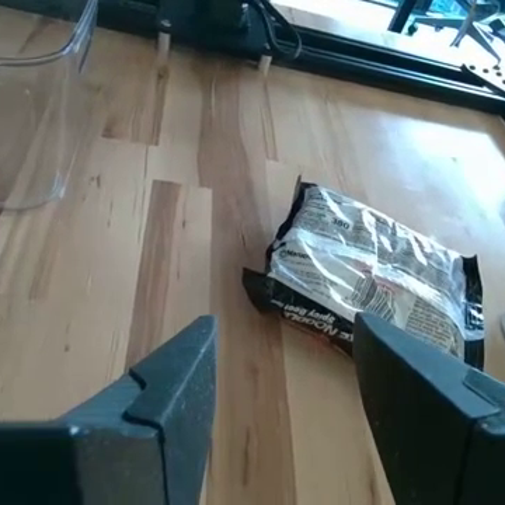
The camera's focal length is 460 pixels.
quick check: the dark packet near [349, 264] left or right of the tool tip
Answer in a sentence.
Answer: It's right for the dark packet near [349, 264].
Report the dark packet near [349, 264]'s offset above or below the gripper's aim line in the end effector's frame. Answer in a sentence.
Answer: Move the gripper 4.8 centimetres down.
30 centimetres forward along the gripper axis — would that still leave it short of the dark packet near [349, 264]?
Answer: nope
